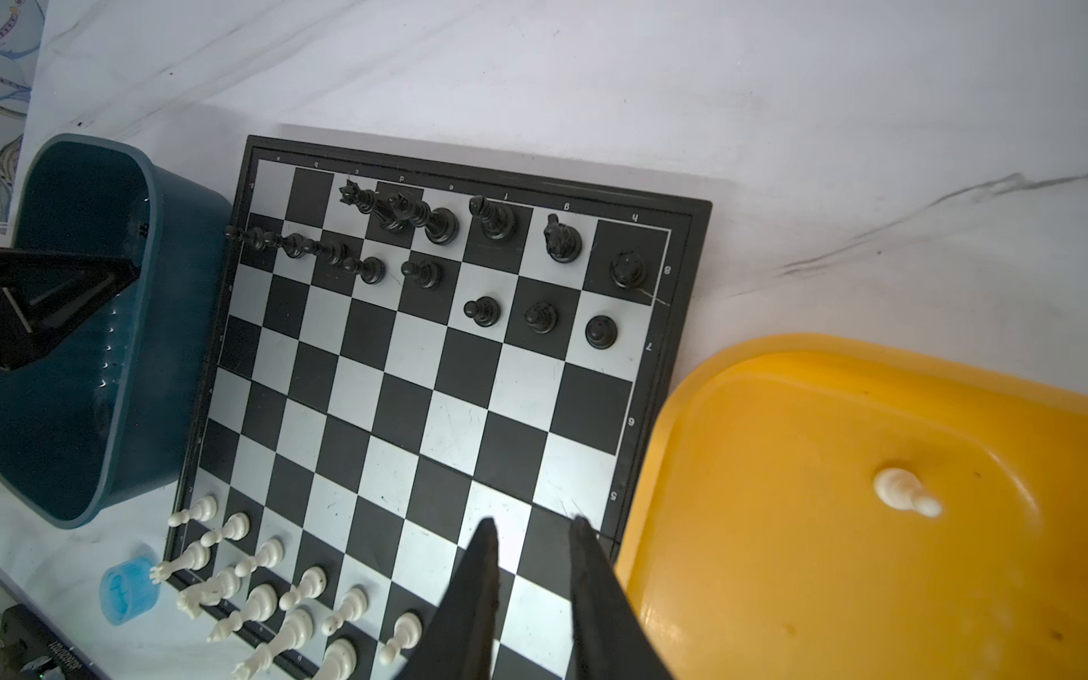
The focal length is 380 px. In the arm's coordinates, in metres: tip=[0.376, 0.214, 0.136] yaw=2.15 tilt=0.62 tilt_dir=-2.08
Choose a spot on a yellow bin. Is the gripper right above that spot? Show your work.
Yellow bin: at (780, 577)
Spot straight below the gripper: (589, 445)
Offset right in the image ≈ 0.085 m
Offset up in the image ≈ -0.054 m
Image right, in the arm's axes = (cos(yaw), sin(yaw)) = (cos(2.15), sin(2.15)) = (-0.547, 0.837)
Image up, in the arm's axes = (-sin(yaw), cos(yaw)) = (-0.837, -0.547)
Move = offset right × image right + offset up × image up = 0.085 × (-0.547, 0.837) + (-0.054) × (-0.837, -0.547) = (-0.001, 0.101) m
Target = tip + move = (0.376, 0.214) + (-0.001, 0.101) = (0.375, 0.315) m
Length of the move = √((-0.001)² + 0.101²) = 0.101 m
Lined up (within 0.02 m)? 0.101 ≥ 0.02, so no
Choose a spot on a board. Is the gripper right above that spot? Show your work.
Board: at (387, 421)
Spot straight below the gripper: (589, 445)
Offset right in the image ≈ -0.122 m
Offset up in the image ≈ 0.006 m
Image right, in the arm's axes = (cos(yaw), sin(yaw)) = (cos(2.15), sin(2.15)) = (-0.547, 0.837)
Image up, in the arm's axes = (-sin(yaw), cos(yaw)) = (-0.837, -0.547)
Move = offset right × image right + offset up × image up = -0.122 × (-0.547, 0.837) + 0.006 × (-0.837, -0.547) = (0.062, -0.105) m
Target = tip + move = (0.376, 0.214) + (0.062, -0.105) = (0.438, 0.109) m
Length of the move = √(0.062² + (-0.105)²) = 0.122 m
Lined up (within 0.02 m)? 0.122 ≥ 0.02, so no
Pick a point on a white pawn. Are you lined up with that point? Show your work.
White pawn: at (258, 607)
Spot straight below the gripper: (589, 445)
Offset right in the image ≈ -0.210 m
Offset up in the image ≈ -0.108 m
Image right, in the arm's axes = (cos(yaw), sin(yaw)) = (cos(2.15), sin(2.15)) = (-0.547, 0.837)
Image up, in the arm's axes = (-sin(yaw), cos(yaw)) = (-0.837, -0.547)
Move = offset right × image right + offset up × image up = -0.210 × (-0.547, 0.837) + (-0.108) × (-0.837, -0.547) = (0.205, -0.117) m
Target = tip + move = (0.376, 0.214) + (0.205, -0.117) = (0.581, 0.097) m
Length of the move = √(0.205² + (-0.117)²) = 0.236 m
Lined up (within 0.02 m)? 0.236 ≥ 0.02, so no
